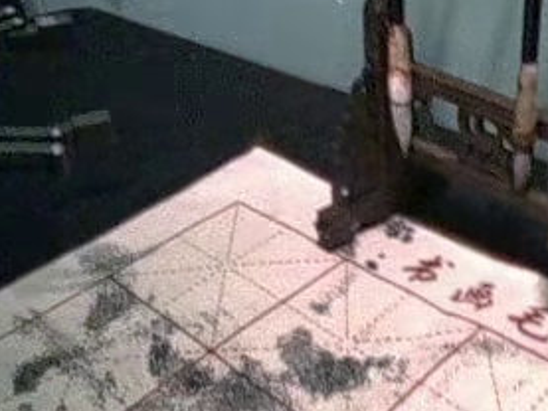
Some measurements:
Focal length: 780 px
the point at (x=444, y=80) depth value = 39.5cm
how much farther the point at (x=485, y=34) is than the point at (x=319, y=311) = 8.8cm
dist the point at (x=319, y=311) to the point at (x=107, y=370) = 11.2cm
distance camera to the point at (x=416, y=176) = 48.1cm
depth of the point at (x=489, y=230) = 45.6cm
